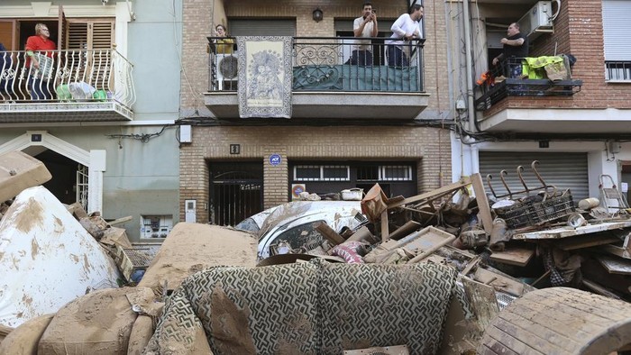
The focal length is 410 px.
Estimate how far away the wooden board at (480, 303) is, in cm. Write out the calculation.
Opposite edges: (465, 276), (484, 330)
Physical size ~ 33.4 cm
Apparent size = sqrt((484 - 465)**2 + (330 - 276)**2) = 57 px
Depth = focal length * physical size / apparent size = 410 * 33.4 / 57 = 240.2 cm
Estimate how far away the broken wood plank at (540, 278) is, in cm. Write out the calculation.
Opposite edges: (531, 285), (551, 270)
Physical size ~ 30.2 cm
Apparent size = sqrt((551 - 531)**2 + (285 - 270)**2) = 25 px
Depth = focal length * physical size / apparent size = 410 * 30.2 / 25 = 495.3 cm
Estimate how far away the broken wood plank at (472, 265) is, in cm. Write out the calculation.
Opposite edges: (462, 275), (481, 256)
Physical size ~ 32.1 cm
Apparent size = sqrt((481 - 462)**2 + (275 - 256)**2) = 27 px
Depth = focal length * physical size / apparent size = 410 * 32.1 / 27 = 487.4 cm
